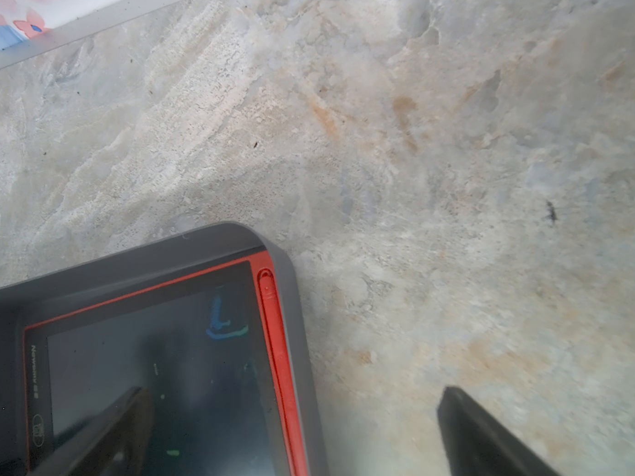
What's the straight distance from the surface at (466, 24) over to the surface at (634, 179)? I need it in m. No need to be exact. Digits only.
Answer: 0.10
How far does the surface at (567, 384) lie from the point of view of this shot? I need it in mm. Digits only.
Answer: 143
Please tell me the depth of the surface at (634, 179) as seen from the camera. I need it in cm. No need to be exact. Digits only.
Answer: 14
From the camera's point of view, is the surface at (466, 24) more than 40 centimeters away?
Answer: no
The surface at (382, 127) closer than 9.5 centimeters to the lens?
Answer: no
